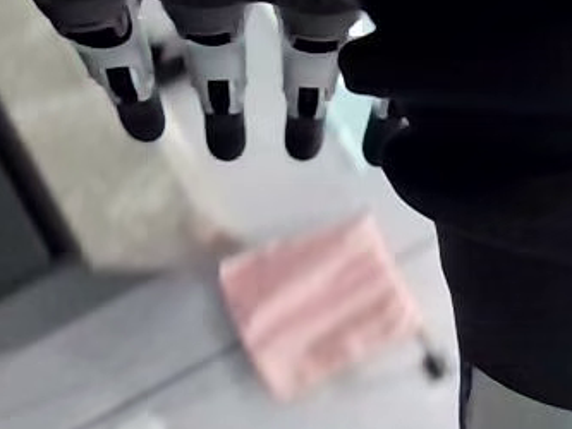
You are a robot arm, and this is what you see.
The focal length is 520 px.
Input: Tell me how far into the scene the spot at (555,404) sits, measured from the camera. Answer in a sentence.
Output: The photo places the spot at (555,404) at a depth of 8.2 cm.
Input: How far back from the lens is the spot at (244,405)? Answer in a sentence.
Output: In camera coordinates, the spot at (244,405) has a depth of 101.3 cm.
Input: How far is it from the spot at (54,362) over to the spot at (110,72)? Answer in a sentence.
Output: The Euclidean distance from the spot at (54,362) to the spot at (110,72) measures 104.0 cm.
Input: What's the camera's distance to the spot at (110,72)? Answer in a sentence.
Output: The camera sees the spot at (110,72) at a depth of 13.2 cm.
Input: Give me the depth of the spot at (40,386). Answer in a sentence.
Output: The distance between the lens and the spot at (40,386) is 102.1 cm.
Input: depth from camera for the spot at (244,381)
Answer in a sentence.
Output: In camera coordinates, the spot at (244,381) has a depth of 101.3 cm.
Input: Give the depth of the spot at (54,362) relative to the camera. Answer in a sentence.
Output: Looking through the camera, the spot at (54,362) is about 102.1 cm away.
